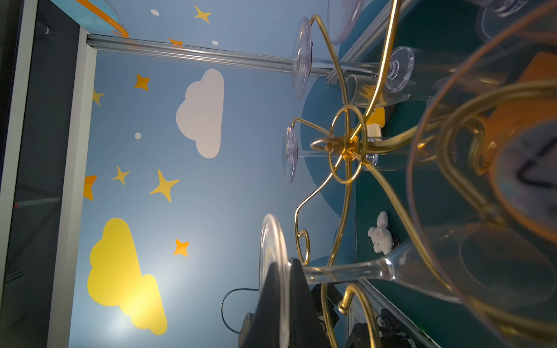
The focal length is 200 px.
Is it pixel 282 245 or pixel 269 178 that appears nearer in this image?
pixel 282 245

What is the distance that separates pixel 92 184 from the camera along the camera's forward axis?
65.3cm

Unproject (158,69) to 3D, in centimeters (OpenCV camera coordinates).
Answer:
(-44.1, -30.2, 70.6)

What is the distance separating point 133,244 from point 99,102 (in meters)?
0.470

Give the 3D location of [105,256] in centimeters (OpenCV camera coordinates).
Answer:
(-57.8, 30.4, 64.6)

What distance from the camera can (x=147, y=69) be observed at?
2.295ft

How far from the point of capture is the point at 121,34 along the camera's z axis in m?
0.647

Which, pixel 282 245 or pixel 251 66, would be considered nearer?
pixel 282 245

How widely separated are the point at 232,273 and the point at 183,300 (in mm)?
179

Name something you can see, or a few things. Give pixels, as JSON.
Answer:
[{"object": "stem", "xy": [346, 273]}]

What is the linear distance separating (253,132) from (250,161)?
10.4 cm

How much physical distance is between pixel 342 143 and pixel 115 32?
85.6 cm

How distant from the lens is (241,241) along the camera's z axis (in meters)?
0.716

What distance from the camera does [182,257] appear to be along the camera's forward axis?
0.682 m

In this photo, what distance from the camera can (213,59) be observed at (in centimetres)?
72.3

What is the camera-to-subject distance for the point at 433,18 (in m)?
0.432

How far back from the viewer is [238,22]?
1.883 feet

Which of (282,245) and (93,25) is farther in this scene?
(93,25)
